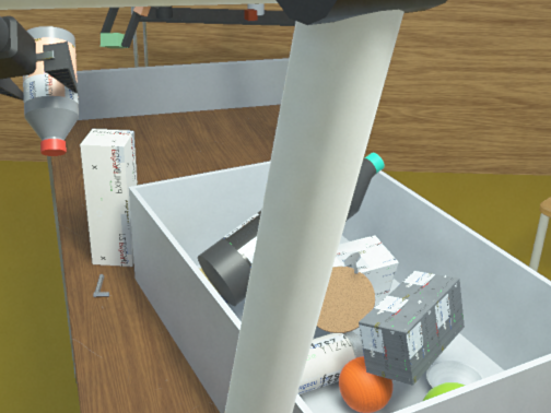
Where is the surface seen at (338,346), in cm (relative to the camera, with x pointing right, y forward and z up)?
(8.3, 96.5, -18.6)

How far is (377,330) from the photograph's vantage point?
2.840ft

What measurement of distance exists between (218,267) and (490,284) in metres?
0.380

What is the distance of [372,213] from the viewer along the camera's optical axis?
4.113 feet

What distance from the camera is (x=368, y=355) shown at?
0.891 metres

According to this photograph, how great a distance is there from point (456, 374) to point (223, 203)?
0.466 m

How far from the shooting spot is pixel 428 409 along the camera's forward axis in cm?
71.6

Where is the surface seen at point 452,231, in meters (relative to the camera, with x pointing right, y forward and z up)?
(0.259, 1.070, -0.036)

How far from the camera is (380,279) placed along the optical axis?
110.9cm

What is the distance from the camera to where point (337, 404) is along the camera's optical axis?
0.953 metres

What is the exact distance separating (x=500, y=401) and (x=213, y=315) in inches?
13.49

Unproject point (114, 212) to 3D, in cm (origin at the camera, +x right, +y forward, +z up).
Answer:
(-26.6, 120.1, -1.0)

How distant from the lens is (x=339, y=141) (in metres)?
0.402

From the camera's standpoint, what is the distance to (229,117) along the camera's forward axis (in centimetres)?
191.8

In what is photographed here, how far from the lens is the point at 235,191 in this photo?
4.018 feet
